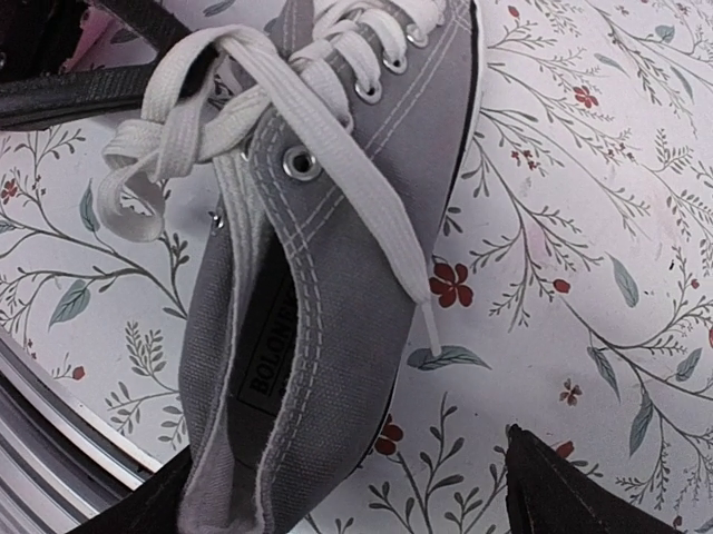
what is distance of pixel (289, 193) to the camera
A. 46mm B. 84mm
B. 84mm

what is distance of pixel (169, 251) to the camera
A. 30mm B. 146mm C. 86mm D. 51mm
B. 146mm

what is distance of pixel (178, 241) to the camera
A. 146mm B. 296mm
A. 146mm

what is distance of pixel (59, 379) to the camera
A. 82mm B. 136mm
B. 136mm

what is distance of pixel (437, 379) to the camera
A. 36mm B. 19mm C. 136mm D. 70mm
C. 136mm

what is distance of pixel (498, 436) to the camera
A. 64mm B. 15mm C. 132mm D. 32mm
C. 132mm

